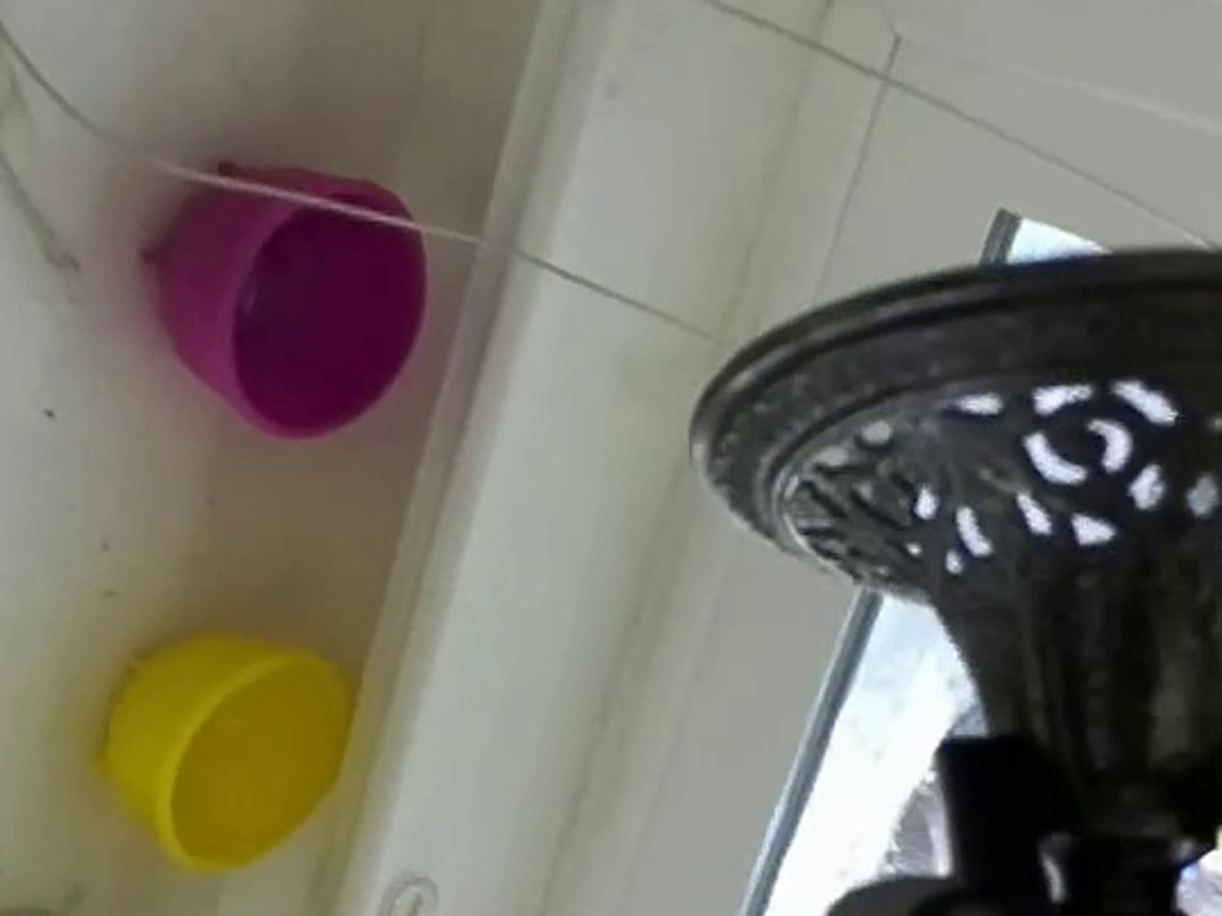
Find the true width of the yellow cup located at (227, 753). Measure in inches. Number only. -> 2.3
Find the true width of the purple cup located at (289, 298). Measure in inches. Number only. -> 2.5
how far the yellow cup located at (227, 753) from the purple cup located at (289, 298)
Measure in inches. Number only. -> 4.7
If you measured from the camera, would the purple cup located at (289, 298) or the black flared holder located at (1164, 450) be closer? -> black flared holder
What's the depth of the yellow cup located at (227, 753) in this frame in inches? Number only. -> 16.7
